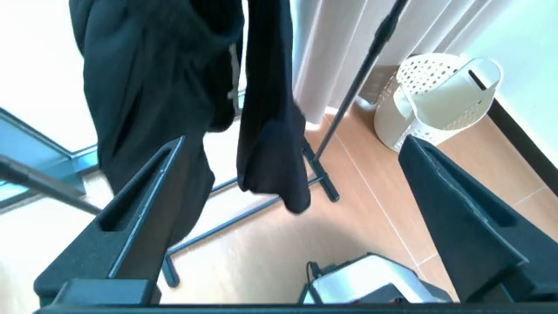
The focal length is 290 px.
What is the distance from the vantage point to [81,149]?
46.42 inches

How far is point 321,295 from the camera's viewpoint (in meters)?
0.88

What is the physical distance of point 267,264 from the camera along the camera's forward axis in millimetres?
1145

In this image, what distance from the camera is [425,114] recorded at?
4.567 ft

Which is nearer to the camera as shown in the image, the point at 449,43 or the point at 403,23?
the point at 403,23

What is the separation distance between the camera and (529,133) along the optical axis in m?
1.32

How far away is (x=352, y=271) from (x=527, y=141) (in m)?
1.13

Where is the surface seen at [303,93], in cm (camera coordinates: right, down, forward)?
(10.6, -24.7, 110.4)

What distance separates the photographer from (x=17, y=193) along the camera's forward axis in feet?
3.80

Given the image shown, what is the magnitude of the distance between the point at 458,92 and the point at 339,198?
27.96 inches

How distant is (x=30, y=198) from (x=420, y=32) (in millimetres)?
1709

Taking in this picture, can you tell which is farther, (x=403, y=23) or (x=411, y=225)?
(x=411, y=225)

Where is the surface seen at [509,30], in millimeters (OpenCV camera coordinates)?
(1014, -548, 1220)

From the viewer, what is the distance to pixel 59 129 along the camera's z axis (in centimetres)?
101.0

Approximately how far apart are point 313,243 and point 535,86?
1186 mm

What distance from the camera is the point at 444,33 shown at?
1.06 m

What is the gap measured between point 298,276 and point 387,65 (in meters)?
0.92

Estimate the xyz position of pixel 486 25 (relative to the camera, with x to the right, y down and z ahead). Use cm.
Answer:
(92.1, -57.5, 122.7)

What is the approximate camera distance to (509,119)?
4.528 feet

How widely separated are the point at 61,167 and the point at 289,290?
0.99m

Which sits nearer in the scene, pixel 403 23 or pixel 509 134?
pixel 403 23
